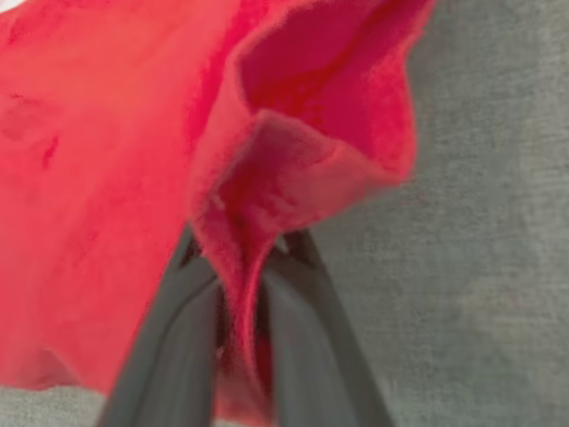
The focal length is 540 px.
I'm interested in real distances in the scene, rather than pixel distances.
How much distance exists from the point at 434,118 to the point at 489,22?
21mm

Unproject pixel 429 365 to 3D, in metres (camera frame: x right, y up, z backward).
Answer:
(0.027, -0.028, -0.108)

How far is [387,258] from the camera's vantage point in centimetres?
11.2

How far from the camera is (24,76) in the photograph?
178mm

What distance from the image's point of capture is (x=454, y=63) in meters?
0.107

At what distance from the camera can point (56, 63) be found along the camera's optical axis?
17.1 cm

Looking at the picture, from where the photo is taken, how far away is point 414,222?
0.109m

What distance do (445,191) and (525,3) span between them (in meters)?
0.038

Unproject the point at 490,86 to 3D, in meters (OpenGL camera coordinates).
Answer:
(0.039, 0.024, -0.103)

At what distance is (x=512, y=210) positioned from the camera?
10.1 cm

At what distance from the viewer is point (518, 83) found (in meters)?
0.101

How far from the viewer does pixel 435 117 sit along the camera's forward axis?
10.8cm

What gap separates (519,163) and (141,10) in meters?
0.114
